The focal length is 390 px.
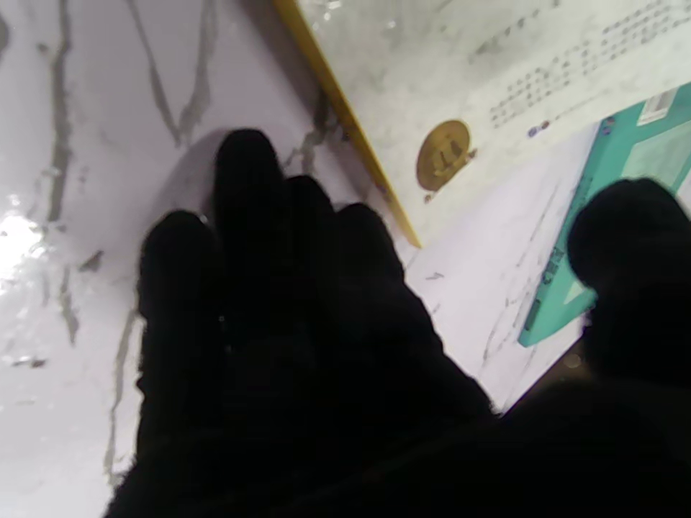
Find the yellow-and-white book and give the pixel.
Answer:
(527, 78)

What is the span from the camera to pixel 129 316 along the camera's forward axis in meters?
0.10

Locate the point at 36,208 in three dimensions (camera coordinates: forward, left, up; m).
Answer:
(0.078, 0.064, 0.011)

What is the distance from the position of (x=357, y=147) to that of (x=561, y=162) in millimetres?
142

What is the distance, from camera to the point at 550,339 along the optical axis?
33.1cm

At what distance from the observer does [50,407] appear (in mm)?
98

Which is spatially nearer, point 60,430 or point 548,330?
point 60,430

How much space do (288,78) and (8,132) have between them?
0.201 feet

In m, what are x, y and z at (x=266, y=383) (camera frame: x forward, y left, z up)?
(0.068, 0.014, -0.022)

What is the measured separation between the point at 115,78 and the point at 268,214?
0.135ft

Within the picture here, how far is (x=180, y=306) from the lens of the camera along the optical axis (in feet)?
0.26

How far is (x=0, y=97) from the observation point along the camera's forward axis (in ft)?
0.22

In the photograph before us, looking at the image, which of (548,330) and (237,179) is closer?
(237,179)

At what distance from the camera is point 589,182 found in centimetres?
23.2

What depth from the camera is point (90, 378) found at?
0.10 meters

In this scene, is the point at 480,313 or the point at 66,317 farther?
the point at 480,313

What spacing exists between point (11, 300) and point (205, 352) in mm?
48

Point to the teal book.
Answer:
(634, 165)

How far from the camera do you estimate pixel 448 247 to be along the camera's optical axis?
7.07 inches
